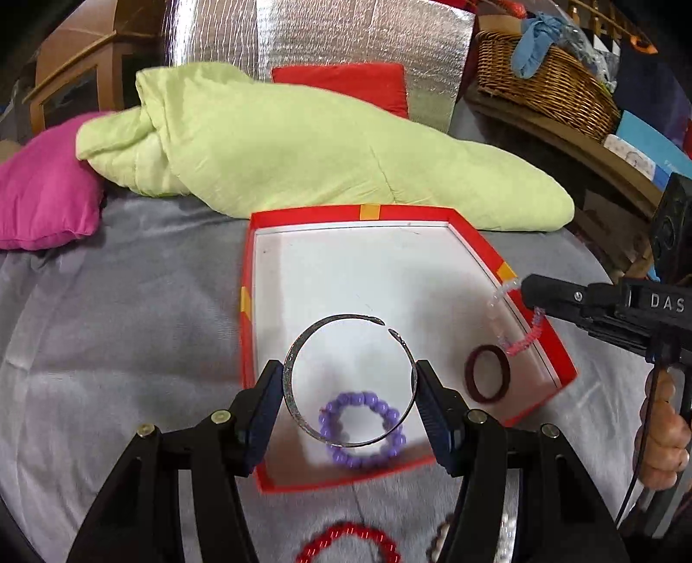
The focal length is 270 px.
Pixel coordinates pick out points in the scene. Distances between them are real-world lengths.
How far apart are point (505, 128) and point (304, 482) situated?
1.19 m

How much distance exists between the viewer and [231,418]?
74 mm

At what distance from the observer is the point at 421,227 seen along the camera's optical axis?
0.33m

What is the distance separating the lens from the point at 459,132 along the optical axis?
83.5 centimetres

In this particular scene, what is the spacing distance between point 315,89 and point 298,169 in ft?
0.46

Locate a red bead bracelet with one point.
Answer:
(346,544)

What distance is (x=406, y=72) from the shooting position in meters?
0.62

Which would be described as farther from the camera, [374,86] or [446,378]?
[374,86]

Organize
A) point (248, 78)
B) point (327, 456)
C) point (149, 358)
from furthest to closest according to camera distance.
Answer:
point (248, 78)
point (149, 358)
point (327, 456)

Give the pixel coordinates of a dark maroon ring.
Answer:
(474, 381)

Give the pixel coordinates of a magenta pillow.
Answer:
[43,191]

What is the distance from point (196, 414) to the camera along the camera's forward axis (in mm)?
155

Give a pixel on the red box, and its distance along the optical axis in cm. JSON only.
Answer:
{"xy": [247, 347], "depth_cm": 17.6}

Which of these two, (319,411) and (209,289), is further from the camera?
(209,289)

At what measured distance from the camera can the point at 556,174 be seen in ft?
2.14

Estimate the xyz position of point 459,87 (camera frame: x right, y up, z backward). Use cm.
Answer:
(40.3, 74.3, -65.6)

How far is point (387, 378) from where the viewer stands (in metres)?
0.19

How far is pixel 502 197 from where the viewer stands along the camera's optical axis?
1.107ft

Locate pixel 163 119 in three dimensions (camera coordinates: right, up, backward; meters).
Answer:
(-0.221, 0.215, -0.210)

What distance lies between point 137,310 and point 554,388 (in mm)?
412

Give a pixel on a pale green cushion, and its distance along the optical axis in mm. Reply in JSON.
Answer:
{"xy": [303, 147], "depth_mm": 271}

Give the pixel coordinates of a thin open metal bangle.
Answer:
(299, 416)

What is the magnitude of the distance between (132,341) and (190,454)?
0.19m
